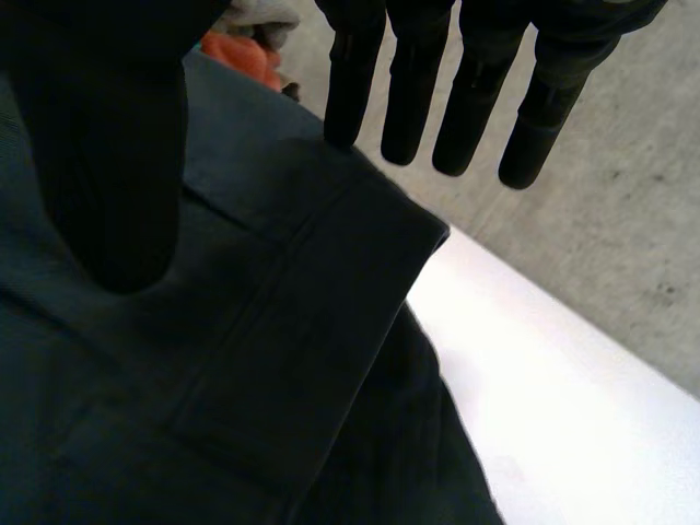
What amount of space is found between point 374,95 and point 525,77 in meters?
0.224

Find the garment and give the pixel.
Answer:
(273,361)

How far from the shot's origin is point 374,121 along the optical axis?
2.182ft

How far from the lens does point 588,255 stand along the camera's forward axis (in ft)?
1.617

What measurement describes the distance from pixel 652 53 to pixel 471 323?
36.4 cm

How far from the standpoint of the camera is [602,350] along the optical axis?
1.402ft

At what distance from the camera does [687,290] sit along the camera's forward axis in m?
0.438

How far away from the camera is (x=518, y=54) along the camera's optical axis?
525mm

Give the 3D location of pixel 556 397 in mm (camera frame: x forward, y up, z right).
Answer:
(290, -94, 142)

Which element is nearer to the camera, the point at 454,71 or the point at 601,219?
the point at 601,219

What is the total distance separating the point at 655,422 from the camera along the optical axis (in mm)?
334

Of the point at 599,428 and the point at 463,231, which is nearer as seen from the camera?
the point at 599,428

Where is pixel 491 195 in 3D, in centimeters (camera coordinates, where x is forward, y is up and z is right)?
(55.8, 8.3, 18.9)

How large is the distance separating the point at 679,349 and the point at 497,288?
0.204m

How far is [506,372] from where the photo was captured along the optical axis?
0.944 ft

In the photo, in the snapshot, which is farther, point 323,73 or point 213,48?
point 323,73

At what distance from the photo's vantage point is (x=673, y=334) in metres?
0.448

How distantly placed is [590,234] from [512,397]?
0.310m
